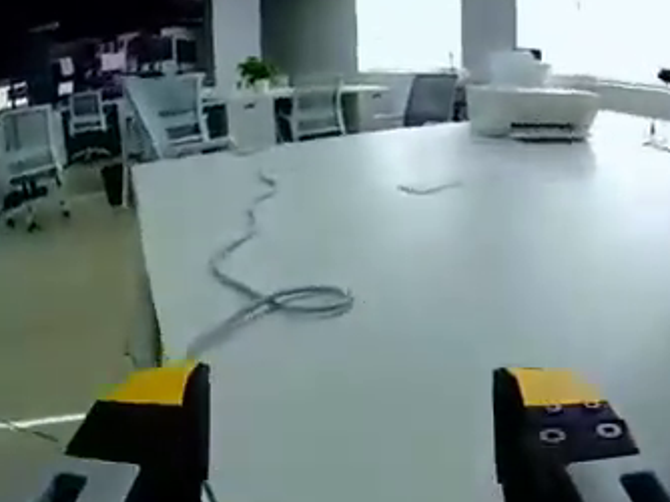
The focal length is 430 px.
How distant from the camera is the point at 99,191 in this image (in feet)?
11.85

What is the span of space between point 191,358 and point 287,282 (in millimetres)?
153

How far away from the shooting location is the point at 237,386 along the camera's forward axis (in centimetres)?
30.4

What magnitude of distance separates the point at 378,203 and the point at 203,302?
36.7 cm

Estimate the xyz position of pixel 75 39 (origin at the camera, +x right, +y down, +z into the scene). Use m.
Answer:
(-3.309, -2.471, 4.039)

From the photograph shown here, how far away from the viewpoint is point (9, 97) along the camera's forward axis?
295.7 cm

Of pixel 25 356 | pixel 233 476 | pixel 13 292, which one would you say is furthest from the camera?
pixel 13 292

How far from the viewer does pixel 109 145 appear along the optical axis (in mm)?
4744

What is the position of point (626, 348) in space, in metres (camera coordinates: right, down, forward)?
(0.244, 0.095, 0.291)

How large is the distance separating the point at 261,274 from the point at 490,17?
3369 millimetres

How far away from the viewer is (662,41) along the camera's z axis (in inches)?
71.95

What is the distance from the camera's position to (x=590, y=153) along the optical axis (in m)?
0.98

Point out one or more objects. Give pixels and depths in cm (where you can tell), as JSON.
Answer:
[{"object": "white cord", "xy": [269, 302]}, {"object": "table", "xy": [554, 278], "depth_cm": 42.0}]

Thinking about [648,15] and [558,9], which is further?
[558,9]

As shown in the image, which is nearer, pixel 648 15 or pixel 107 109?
pixel 648 15

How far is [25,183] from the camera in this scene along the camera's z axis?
2929 mm

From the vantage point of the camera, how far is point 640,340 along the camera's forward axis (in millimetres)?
295

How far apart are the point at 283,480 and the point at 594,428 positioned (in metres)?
0.20
